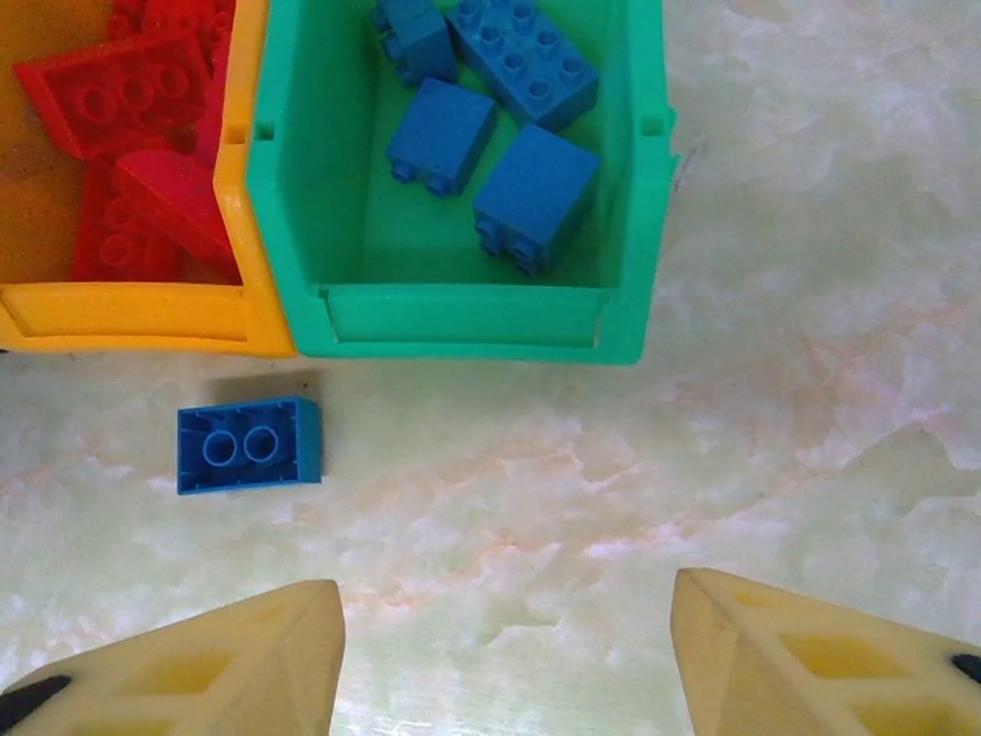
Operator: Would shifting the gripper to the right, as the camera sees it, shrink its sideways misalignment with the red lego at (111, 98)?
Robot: no
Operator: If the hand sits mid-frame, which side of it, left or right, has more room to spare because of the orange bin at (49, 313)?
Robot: right
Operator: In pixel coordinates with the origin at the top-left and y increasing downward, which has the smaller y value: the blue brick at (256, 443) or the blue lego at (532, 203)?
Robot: the blue lego
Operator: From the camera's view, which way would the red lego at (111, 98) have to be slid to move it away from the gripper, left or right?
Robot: left
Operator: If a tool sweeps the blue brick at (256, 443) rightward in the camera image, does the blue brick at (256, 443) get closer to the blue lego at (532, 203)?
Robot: yes
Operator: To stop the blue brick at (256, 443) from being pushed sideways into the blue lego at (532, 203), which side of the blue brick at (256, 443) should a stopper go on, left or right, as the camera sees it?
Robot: right
